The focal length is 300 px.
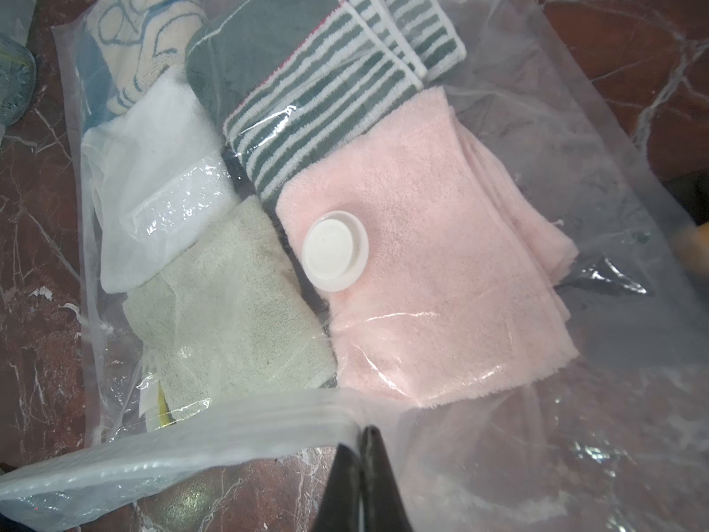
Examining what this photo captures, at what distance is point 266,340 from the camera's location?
22.6 cm

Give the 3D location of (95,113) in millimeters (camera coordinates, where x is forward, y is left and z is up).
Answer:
(356, 303, 166)

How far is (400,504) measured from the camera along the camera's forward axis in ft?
0.21

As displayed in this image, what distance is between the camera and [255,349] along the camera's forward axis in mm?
229

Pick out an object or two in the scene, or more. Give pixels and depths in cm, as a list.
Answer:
- striped green-and-white towel [312,115]: 21.9 cm
- pink towel [426,323]: 16.7 cm
- round white valve [336,252]: 16.9 cm
- white towel [159,185]: 28.7 cm
- pale green folded towel [229,313]: 24.1 cm
- blue-and-cream patterned towel [136,46]: 32.5 cm

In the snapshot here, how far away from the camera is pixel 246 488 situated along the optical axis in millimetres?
278

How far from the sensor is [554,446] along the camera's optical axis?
0.20 meters

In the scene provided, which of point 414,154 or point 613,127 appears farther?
point 613,127

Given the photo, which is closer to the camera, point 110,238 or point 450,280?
point 450,280

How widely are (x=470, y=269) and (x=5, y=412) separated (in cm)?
65.2

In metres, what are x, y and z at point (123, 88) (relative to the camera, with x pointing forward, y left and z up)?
(0.328, 0.249, 0.178)

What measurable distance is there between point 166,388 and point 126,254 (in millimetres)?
131

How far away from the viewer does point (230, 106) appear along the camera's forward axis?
0.829 feet

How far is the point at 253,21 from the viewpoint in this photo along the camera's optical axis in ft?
0.83

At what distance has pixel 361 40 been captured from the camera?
209mm

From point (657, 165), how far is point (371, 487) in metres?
0.25

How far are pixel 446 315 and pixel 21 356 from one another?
595mm

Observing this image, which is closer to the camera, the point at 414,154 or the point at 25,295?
the point at 414,154
